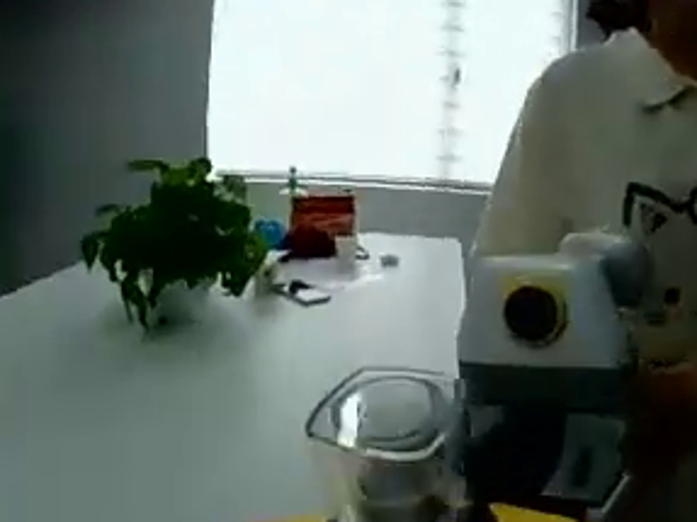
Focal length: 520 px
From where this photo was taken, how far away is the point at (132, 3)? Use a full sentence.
Looking through the camera, the point at (132, 3) is about 237.4 cm away.
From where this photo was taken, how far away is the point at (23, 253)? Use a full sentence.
Looking through the camera, the point at (23, 253) is about 278.6 cm away.
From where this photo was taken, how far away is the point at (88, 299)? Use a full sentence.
Looking through the camera, the point at (88, 299) is about 118.2 cm away.
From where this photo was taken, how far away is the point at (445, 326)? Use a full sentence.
Looking through the camera, the point at (445, 326) is about 107.4 cm away.
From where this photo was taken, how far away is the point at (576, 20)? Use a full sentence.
Looking through the camera, the point at (576, 20) is about 207.3 cm away.
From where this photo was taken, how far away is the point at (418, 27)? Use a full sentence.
Looking through the camera, the point at (418, 27) is about 225.5 cm away.
